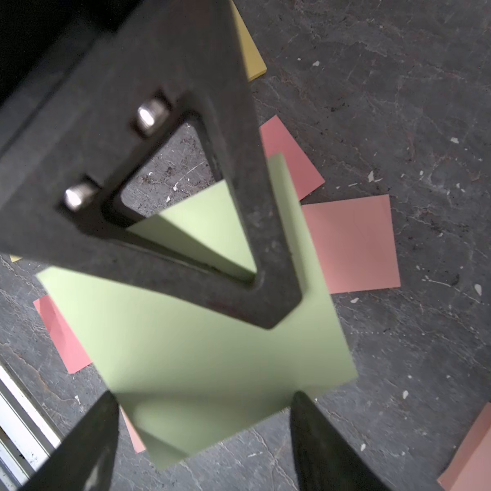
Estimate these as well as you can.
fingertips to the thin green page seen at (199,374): 15 mm
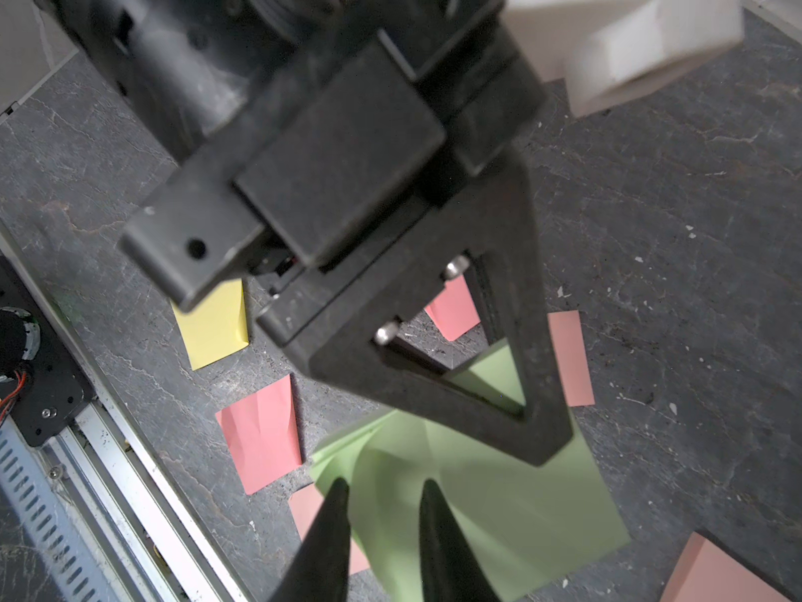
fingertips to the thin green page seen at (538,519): 49 mm
